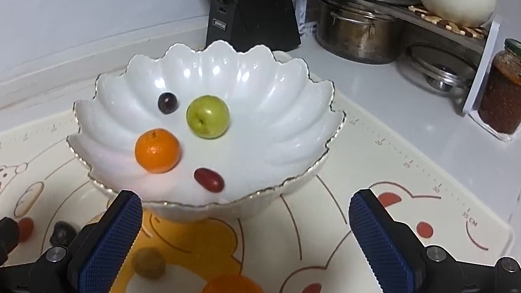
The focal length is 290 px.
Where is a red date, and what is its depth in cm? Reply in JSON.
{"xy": [208, 180], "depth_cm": 26.9}
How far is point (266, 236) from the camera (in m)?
0.245
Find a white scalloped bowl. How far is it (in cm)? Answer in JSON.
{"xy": [279, 88], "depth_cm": 38.3}
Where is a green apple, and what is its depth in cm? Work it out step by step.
Pixel: (207, 117)
Edge pixels: (186, 117), (230, 117)
Span in the image = 230 - 186 = 44 px
Real span: about 4.9 cm
Distance = focal length * real span / span in the image = 290 * 4.9 / 44 = 32.3 cm
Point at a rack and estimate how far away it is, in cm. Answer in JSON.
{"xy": [443, 28], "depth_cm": 37.1}
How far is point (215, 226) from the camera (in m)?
0.252
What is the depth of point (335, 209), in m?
0.266
